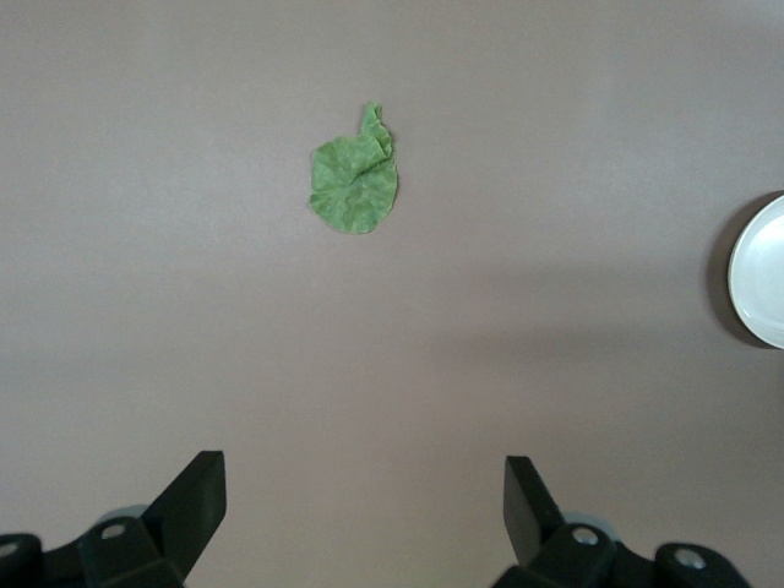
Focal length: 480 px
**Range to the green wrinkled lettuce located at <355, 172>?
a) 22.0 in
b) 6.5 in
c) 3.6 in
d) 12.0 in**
a) 22.0 in

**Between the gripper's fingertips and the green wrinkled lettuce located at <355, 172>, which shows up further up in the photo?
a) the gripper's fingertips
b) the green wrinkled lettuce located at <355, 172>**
b) the green wrinkled lettuce located at <355, 172>

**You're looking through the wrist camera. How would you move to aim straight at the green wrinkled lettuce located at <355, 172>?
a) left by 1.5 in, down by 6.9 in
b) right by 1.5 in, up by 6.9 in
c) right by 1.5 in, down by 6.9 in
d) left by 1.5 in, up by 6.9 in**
d) left by 1.5 in, up by 6.9 in

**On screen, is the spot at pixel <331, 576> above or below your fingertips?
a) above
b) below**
b) below

